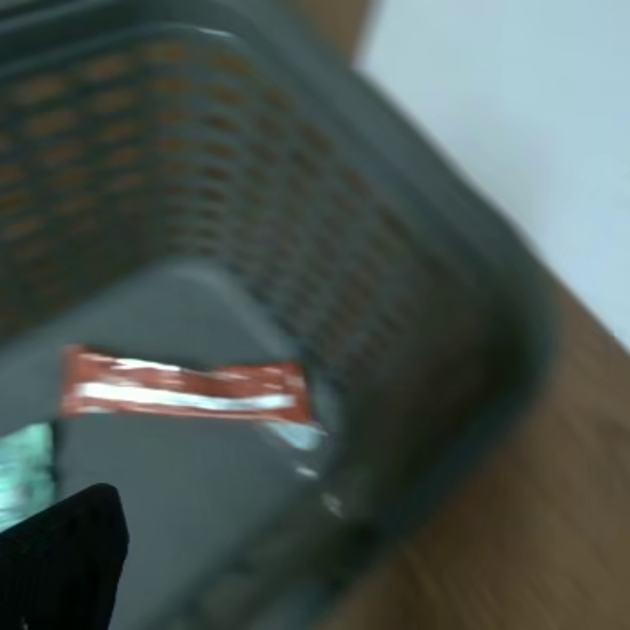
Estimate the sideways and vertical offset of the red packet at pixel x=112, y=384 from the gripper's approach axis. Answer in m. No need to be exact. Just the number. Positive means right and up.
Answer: [-0.21, -0.16]
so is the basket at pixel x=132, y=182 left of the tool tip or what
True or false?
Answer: true
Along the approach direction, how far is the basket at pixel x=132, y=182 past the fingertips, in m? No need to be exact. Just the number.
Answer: 0.31
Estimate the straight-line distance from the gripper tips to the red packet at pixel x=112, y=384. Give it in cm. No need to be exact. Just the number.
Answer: 38
